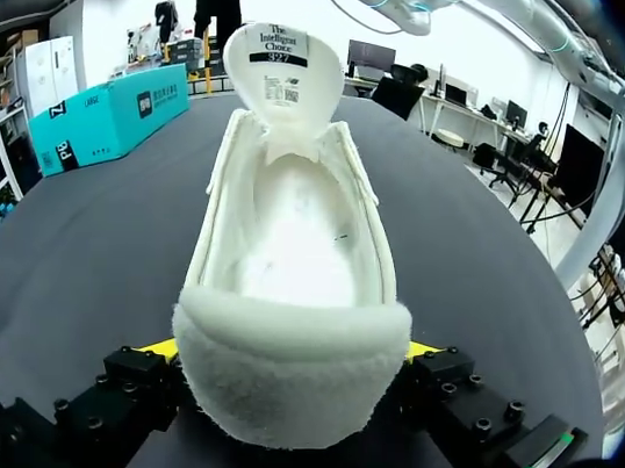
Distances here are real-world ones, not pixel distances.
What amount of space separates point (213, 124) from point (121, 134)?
0.205m

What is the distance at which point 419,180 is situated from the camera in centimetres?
33.5

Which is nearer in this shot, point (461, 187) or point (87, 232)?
point (87, 232)

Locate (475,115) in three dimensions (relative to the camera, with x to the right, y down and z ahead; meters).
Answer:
(2.241, -1.611, 2.494)

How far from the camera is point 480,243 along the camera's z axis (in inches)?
9.43

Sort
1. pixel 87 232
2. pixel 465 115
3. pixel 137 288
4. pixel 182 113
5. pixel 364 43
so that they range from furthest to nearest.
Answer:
1. pixel 465 115
2. pixel 364 43
3. pixel 182 113
4. pixel 87 232
5. pixel 137 288

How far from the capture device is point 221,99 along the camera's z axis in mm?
725

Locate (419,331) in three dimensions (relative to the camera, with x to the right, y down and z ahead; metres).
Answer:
(0.078, 0.068, 0.154)

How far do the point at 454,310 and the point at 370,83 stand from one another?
2.731 metres

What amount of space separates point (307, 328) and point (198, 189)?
0.262 meters

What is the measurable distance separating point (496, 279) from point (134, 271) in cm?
34.3

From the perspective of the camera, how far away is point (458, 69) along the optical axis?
2.484 meters

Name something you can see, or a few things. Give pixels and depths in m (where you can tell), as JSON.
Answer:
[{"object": "heel collar", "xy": [291, 350], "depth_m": 0.045}, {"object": "shoe", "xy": [293, 252]}]

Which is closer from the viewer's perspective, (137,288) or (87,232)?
(137,288)

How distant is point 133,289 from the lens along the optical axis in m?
0.151

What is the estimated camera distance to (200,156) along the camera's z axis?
0.336 metres

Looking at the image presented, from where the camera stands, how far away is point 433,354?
71mm

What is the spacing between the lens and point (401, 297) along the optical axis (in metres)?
0.175
